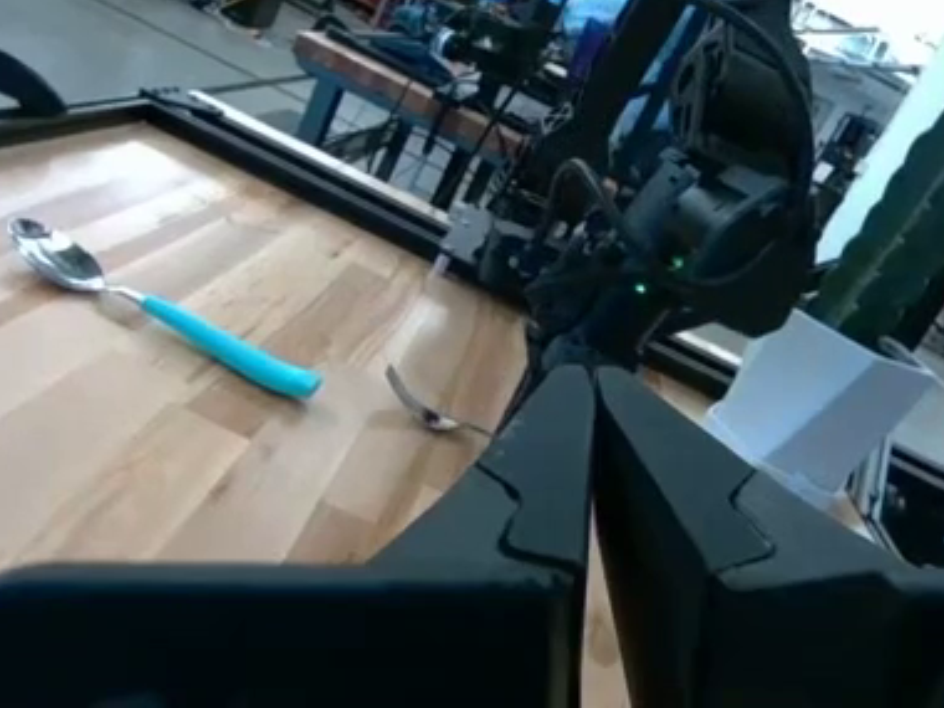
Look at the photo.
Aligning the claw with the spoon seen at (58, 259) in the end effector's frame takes 26.8cm left and 8.9cm down.
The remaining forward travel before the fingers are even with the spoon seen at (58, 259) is 31.3cm.
